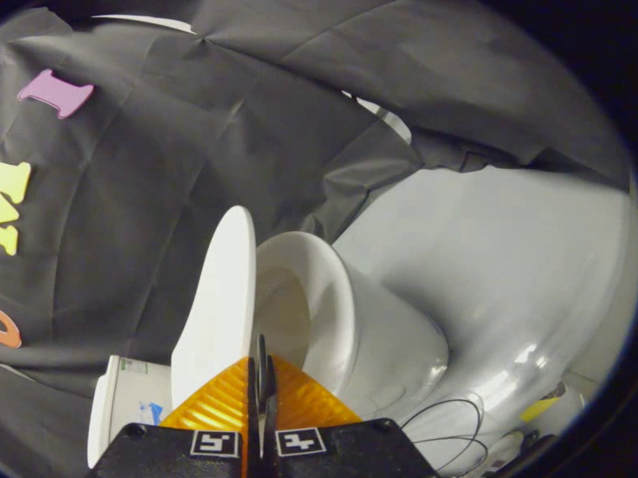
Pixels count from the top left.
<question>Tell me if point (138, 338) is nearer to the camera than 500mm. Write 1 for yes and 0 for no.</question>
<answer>0</answer>
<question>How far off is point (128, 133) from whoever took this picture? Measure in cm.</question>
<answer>~62.7cm</answer>
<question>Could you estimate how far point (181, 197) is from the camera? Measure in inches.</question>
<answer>~32.1in</answer>
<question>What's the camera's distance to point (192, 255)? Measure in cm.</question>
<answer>~91.2cm</answer>
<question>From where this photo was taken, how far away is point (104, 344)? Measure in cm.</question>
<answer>~79.5cm</answer>
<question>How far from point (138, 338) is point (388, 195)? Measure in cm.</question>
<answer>~129.1cm</answer>
